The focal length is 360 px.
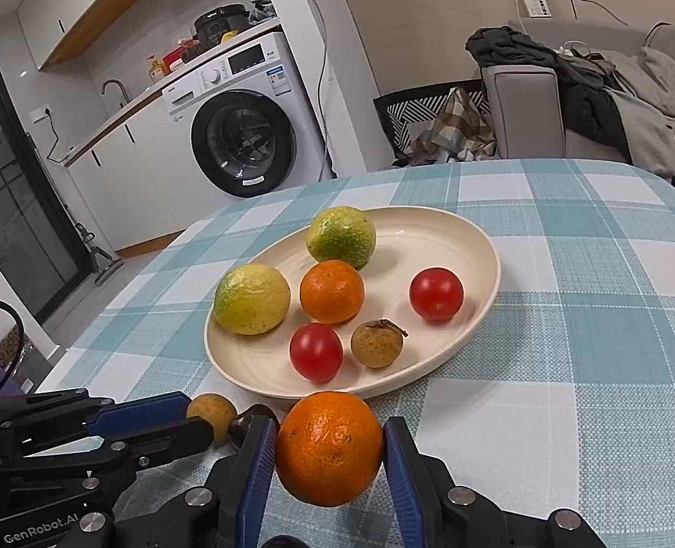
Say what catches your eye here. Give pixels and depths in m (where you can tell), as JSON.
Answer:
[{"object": "dark plum", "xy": [251, 423]}, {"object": "washing machine", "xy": [246, 138], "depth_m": 1.543}, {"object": "orange mandarin", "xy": [330, 449], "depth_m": 0.099}]

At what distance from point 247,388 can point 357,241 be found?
0.131 meters

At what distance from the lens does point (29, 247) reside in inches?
66.55

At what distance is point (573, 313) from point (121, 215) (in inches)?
92.49

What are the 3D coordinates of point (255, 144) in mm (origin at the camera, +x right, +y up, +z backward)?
(-367, 606, -1564)

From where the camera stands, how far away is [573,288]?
0.649 feet

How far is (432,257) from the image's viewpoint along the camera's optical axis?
0.845 feet

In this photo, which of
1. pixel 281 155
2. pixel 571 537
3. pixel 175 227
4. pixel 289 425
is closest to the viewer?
pixel 571 537

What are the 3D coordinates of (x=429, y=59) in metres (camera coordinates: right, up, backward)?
(0.417, 1.011, -1.433)

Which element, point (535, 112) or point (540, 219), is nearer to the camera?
point (540, 219)

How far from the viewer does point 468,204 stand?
33.1 centimetres

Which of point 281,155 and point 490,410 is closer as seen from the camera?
point 490,410

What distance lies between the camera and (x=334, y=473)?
0.096m

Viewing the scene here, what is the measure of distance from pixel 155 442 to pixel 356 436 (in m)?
0.099

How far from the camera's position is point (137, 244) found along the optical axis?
207.3 cm

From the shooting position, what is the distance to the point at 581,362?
5.99 inches

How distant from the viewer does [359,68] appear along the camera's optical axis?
138.4 cm

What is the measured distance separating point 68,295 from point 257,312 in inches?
95.34
